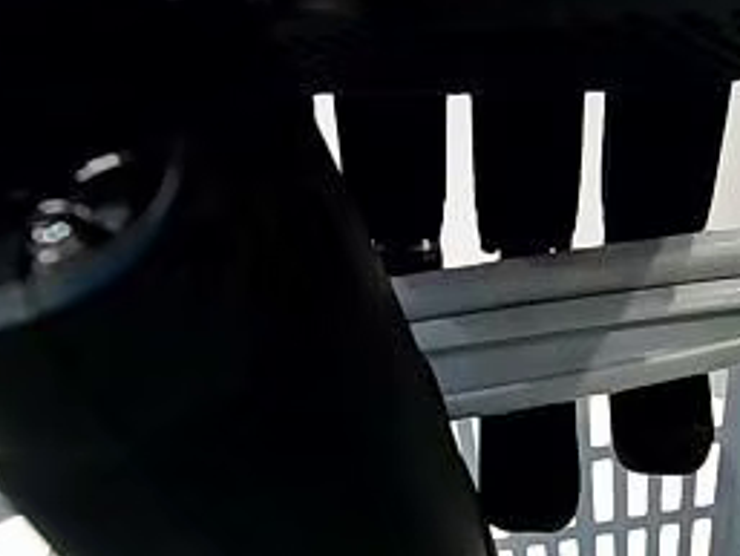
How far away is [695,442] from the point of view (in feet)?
0.40

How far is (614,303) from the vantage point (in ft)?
0.32

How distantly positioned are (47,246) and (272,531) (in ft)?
0.07

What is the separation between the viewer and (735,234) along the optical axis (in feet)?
0.32

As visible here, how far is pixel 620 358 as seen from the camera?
9.6cm

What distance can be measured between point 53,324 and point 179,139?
1.3 cm

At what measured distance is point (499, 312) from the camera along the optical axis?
98mm

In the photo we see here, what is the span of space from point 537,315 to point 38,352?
6.0cm

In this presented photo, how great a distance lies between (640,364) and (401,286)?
0.094ft

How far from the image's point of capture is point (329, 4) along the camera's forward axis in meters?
0.06

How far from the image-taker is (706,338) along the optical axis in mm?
94

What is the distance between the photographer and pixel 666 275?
0.319 ft

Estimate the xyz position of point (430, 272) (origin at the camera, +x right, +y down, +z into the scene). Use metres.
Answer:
(0.007, -0.001, 0.104)

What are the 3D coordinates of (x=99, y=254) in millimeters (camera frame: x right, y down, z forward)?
(-15, -1, 52)

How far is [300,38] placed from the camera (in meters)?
0.06

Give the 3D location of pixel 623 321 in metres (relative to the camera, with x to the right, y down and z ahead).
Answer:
(0.029, 0.005, 0.097)
